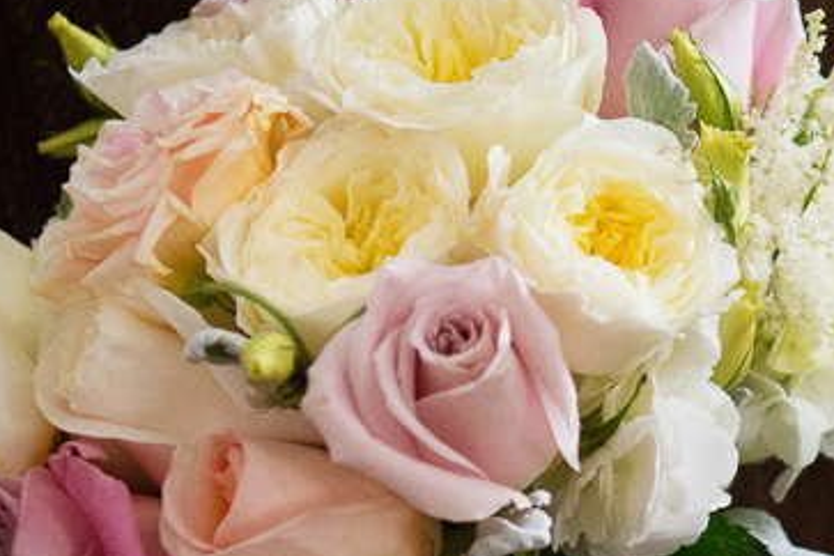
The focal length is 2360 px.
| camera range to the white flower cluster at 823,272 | 57.6 centimetres |
